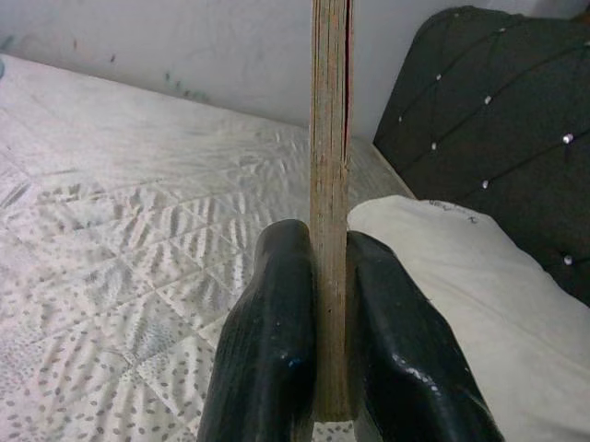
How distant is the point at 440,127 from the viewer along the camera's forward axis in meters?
1.102

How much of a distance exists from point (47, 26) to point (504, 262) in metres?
1.422

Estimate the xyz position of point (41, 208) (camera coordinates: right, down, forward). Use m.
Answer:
(-0.444, -0.019, 0.641)

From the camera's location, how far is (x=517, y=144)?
2.768ft

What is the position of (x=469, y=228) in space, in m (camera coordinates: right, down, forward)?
(0.335, 0.018, 0.734)

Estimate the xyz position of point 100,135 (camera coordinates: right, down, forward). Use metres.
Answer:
(-0.487, -0.206, 0.913)

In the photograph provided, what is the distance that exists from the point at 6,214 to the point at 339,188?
0.715 m

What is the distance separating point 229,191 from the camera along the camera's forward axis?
34.59 inches

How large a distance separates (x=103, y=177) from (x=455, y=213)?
29.10 inches

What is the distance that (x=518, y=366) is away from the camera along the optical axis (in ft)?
1.568

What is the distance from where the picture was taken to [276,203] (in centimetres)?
89.6

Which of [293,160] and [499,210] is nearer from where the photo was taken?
[499,210]

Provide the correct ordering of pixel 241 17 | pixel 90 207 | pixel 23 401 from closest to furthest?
pixel 23 401 < pixel 90 207 < pixel 241 17

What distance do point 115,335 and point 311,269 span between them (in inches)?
19.72

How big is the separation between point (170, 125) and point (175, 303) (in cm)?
68.2

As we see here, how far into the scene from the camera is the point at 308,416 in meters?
0.061

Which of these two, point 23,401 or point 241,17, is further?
point 241,17

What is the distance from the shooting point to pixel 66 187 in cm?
71.0

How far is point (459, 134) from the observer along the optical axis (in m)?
1.021

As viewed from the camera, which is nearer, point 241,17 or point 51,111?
point 51,111

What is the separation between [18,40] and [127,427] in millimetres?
1297

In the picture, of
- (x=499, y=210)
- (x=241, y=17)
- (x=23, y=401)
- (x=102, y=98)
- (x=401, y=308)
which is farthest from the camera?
(x=241, y=17)

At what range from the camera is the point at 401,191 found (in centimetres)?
117.5
